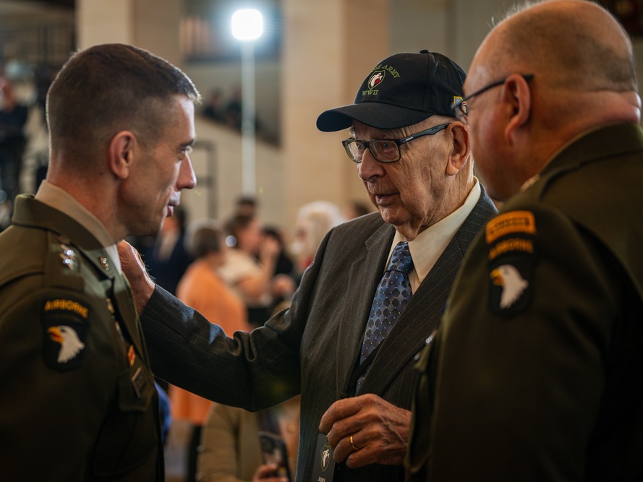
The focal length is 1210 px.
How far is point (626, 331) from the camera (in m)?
1.534
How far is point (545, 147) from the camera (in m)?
1.631
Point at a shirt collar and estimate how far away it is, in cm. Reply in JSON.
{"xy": [436, 238], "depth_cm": 209.9}
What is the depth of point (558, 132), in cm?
162.1
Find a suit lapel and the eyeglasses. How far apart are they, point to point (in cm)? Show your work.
Suit lapel: at (426, 304), depth ≈ 202.2 cm
Eyeglasses: at (383, 146), depth ≈ 212.7 cm
Gap across the image ≈ 28.0 cm
Depth gap = 212.7 − 202.2 = 10.5 cm
Straight-line distance = √(gap across the image² + depth gap²) = √(28.0² + 10.5²) = 29.9 cm
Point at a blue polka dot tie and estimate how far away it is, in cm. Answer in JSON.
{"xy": [388, 300], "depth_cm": 208.8}
